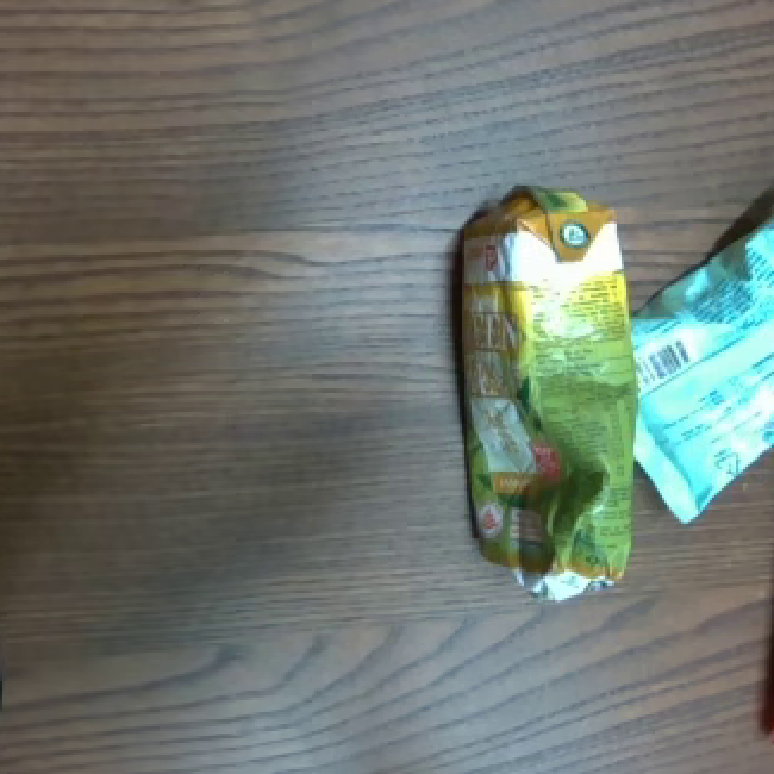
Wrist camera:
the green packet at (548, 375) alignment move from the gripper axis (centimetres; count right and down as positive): +5.3, +3.8
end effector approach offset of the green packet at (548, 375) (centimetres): 16.4
